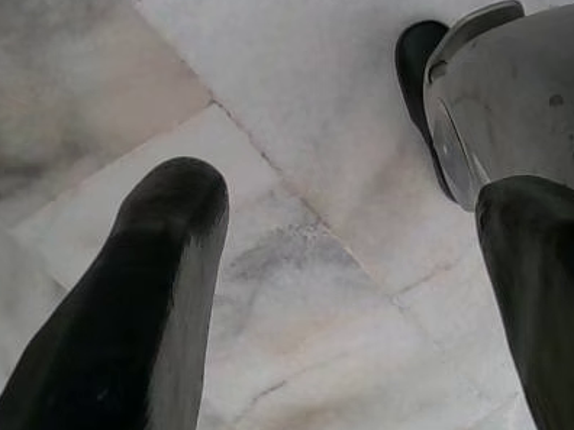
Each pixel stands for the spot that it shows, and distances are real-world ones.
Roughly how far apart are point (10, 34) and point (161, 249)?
0.639 meters

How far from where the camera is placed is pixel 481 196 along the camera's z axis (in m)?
0.100

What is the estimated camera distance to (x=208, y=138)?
2.053ft

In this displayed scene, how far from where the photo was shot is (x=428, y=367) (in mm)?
688

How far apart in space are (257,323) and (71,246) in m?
0.229

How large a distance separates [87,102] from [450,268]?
1.400 ft

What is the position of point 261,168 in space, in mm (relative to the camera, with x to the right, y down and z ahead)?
(-26, -49, 630)

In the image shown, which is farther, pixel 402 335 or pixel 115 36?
pixel 402 335

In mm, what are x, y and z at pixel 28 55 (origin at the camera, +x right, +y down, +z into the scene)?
(-271, -167, 622)

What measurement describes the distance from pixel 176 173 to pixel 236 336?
0.625 meters

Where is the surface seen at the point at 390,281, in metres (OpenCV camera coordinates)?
(0.115, 0.073, 0.656)

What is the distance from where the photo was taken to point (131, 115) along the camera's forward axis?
628 millimetres

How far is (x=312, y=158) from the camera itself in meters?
0.618

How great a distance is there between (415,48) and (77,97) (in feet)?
1.163

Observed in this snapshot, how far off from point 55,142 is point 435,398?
518 millimetres

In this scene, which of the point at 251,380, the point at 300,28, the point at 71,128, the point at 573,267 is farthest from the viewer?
the point at 251,380

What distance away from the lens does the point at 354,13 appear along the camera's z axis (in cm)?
56.4

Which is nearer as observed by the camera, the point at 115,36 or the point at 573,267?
the point at 573,267

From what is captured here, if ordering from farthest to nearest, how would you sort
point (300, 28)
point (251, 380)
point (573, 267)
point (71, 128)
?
point (251, 380) → point (71, 128) → point (300, 28) → point (573, 267)

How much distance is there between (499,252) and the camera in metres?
0.094

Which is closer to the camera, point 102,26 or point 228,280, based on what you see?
point 102,26

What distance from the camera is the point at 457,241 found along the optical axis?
630 mm

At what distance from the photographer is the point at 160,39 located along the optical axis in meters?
0.597
